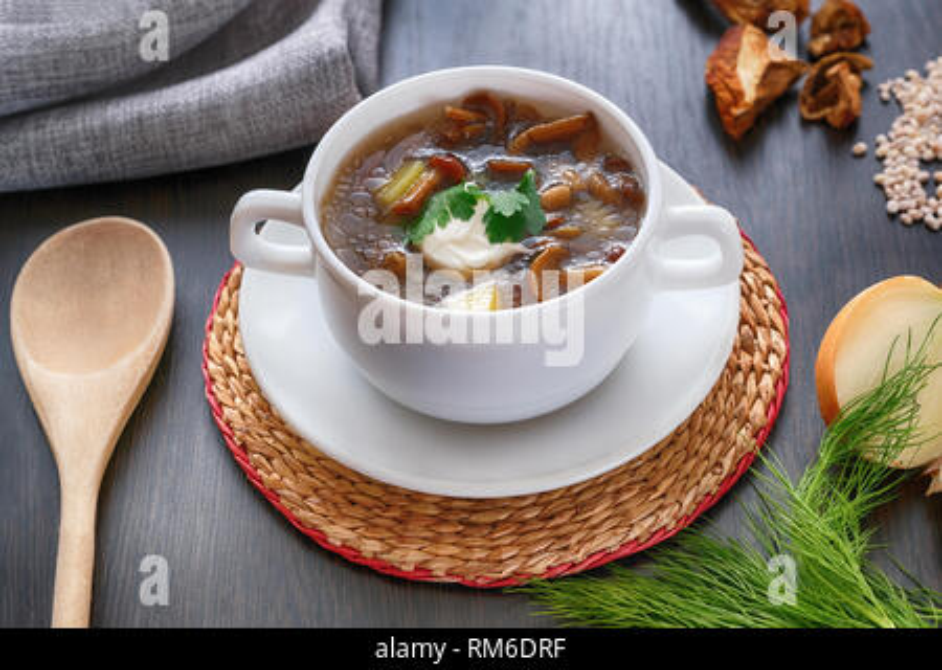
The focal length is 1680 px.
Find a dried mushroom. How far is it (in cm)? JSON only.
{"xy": [748, 76], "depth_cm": 68.2}
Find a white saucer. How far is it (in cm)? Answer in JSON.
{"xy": [461, 447], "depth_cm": 55.6}
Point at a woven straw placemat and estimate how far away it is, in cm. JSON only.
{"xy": [518, 518], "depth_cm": 55.7}
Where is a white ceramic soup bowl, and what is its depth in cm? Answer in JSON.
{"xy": [486, 356], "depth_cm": 52.2}
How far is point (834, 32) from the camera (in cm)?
70.8
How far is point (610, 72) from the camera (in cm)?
71.8
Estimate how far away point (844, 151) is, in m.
0.680
